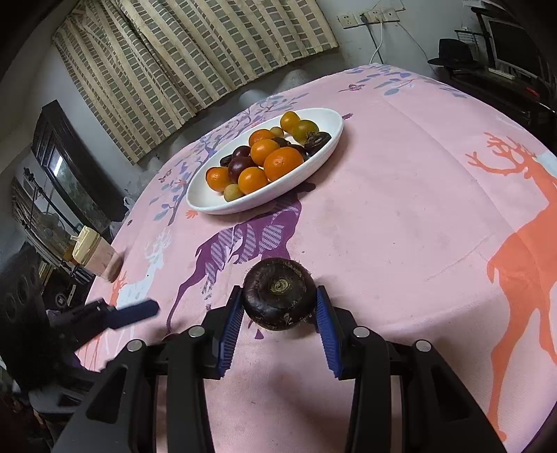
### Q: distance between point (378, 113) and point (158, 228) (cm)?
Roughly 43.8 centimeters in a straight line.

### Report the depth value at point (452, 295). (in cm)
Looks like 9.4 centimeters.

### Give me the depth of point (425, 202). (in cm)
Roughly 14.3 centimeters from the viewpoint.

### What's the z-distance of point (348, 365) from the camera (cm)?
Depth: 6.5 centimeters.

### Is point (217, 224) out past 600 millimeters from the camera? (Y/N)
N.

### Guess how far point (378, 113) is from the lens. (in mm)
Depth: 261 millimeters.

